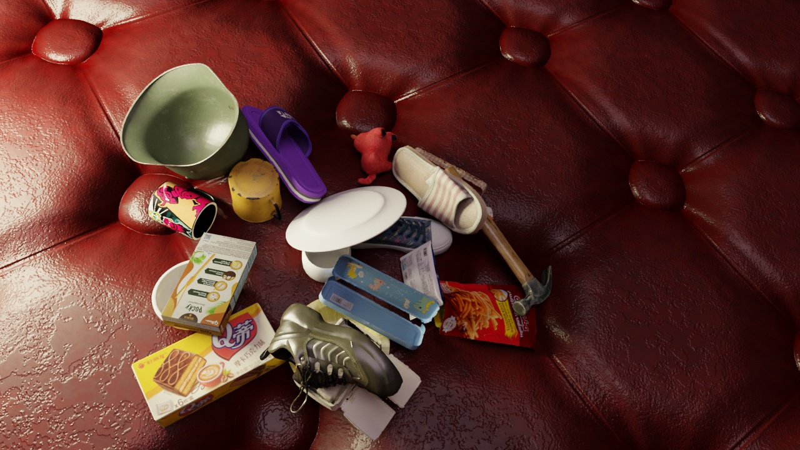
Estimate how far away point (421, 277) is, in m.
1.10
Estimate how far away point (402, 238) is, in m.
1.12
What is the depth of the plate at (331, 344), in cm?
104.8
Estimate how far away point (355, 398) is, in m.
0.95
